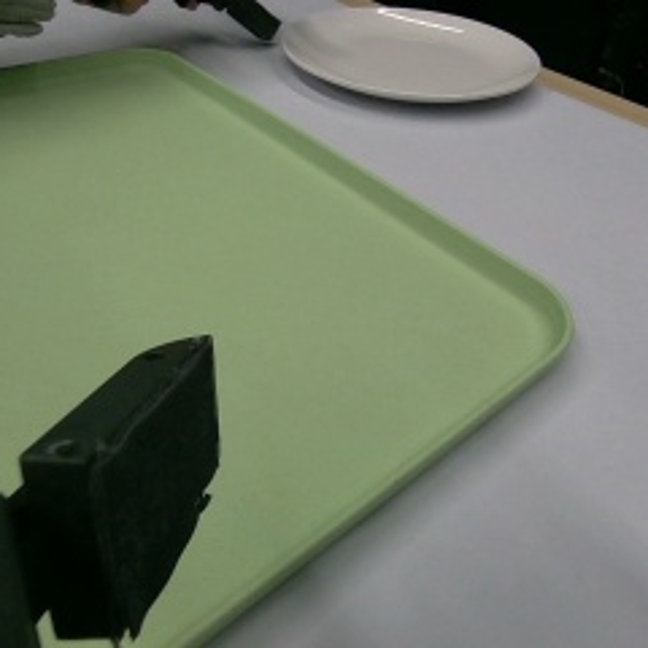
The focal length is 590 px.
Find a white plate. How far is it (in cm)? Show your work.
Pixel: (411, 55)
Endpoints: (281, 40), (539, 69)
Size in the image = √((539 - 281)² + (69 - 40)²) = 260 px
True size ≈ 19.8 cm
Depth = focal length × true size / size in the image = 590 × 19.8 / 260 = 44.9 cm
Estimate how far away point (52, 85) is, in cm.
38.0
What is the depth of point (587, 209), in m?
0.33
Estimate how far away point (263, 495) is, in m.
0.18
